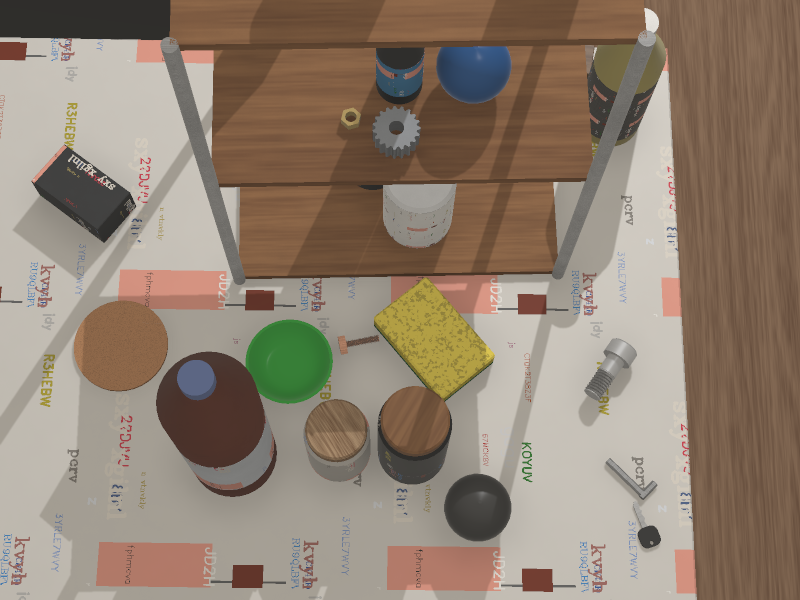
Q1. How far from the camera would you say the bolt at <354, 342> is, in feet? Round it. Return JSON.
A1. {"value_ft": 5}

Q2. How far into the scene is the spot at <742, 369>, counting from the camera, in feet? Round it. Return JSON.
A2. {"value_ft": 7}

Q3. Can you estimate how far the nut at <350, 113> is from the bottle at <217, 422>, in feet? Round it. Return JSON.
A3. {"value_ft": 1}

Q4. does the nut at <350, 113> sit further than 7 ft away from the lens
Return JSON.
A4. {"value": false}

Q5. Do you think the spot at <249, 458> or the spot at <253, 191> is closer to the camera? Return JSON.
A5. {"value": "spot at <249, 458>"}

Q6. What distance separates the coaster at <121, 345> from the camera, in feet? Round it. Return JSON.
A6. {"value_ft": 5}

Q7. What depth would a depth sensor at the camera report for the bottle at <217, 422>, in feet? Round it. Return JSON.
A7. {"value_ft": 4}

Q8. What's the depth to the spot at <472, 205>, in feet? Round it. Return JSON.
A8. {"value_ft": 5}

